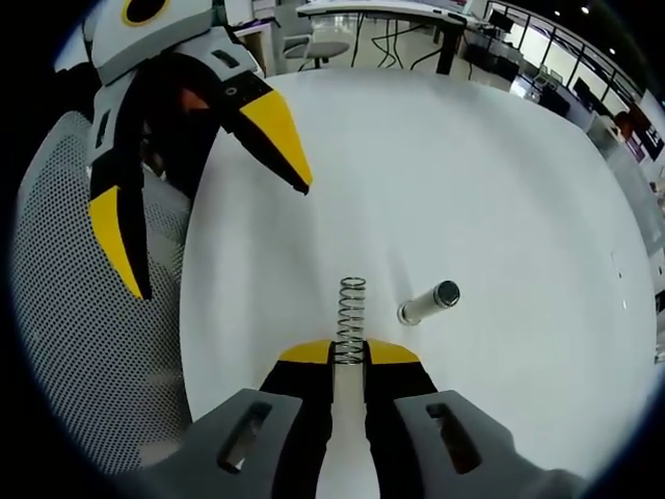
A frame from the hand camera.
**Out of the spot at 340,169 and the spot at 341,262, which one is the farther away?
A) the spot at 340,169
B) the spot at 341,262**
A

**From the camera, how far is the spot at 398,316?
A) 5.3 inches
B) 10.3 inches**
A

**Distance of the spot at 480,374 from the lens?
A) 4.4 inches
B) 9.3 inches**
A

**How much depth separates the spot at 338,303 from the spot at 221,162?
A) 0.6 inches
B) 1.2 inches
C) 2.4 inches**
C

